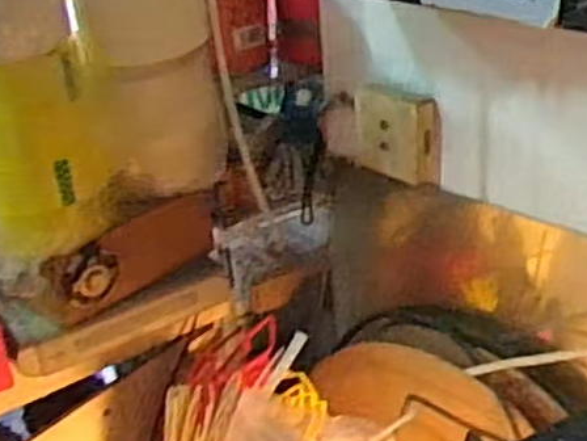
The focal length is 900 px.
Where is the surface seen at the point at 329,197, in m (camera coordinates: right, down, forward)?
(0.042, -0.027, 1.043)

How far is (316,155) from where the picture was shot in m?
1.021

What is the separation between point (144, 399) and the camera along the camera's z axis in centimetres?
94.1

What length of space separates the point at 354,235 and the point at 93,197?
378mm

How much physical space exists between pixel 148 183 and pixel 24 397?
0.756ft

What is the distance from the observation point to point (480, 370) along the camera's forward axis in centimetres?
85.0

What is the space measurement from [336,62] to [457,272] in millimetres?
347

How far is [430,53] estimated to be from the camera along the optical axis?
0.806 meters

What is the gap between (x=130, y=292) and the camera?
34.39 inches

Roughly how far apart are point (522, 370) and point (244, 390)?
0.261 m

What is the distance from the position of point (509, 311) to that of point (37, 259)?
2.005 feet

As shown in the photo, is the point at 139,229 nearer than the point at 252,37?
Yes

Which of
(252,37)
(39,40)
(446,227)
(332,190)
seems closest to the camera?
(39,40)

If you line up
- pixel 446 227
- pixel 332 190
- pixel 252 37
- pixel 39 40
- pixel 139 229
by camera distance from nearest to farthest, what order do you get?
pixel 39 40 → pixel 139 229 → pixel 252 37 → pixel 332 190 → pixel 446 227

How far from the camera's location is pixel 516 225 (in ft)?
3.760

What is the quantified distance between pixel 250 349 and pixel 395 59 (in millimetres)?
375

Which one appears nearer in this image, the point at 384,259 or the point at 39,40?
the point at 39,40

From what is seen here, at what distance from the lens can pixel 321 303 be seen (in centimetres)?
113.4

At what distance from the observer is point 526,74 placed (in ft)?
2.445

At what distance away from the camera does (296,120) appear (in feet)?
3.657

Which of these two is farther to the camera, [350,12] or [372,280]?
[372,280]

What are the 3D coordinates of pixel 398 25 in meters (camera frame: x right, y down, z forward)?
(0.099, -0.182, 0.834)

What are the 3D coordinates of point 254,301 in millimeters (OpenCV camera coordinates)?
(-46, 97, 1091)
